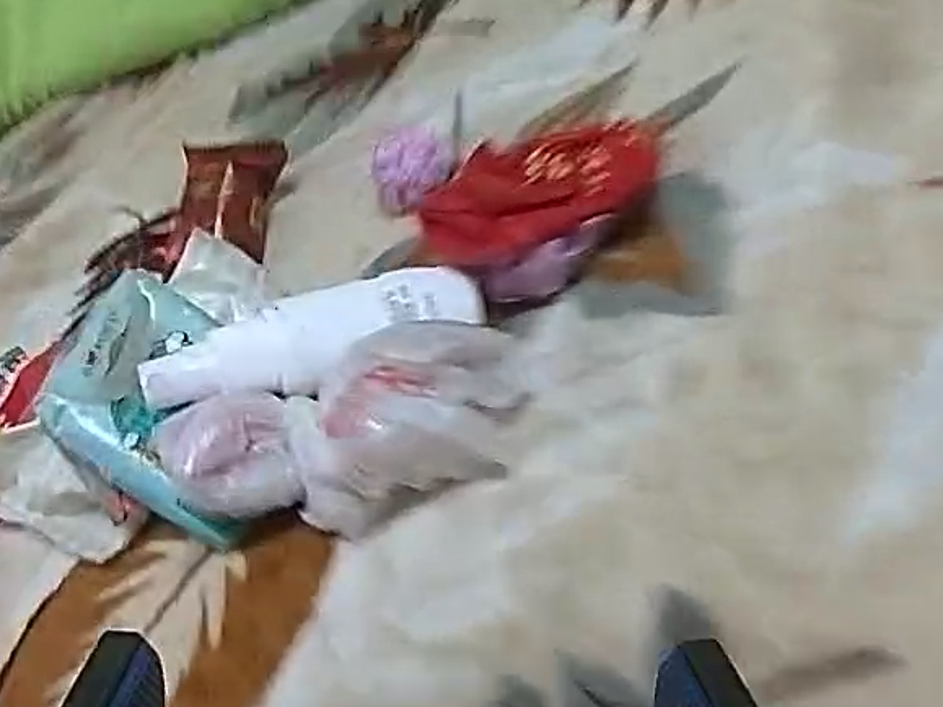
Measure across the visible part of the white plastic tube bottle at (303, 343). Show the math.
True size: about 9.6 cm
Edges: (141, 384), (482, 299)
Size in the image = sqrt((482 - 141)^2 + (384 - 299)^2) = 351 px
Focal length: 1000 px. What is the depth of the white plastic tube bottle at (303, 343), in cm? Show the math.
Distance from the camera = focal length * true size / size in the image = 1000 * 9.6 / 351 = 27.4 cm
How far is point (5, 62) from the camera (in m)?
0.584
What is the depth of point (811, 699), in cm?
17.2
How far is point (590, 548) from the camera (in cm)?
22.1
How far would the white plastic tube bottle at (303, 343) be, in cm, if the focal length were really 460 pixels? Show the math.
Distance from the camera = focal length * true size / size in the image = 460 * 9.6 / 351 = 12.6 cm
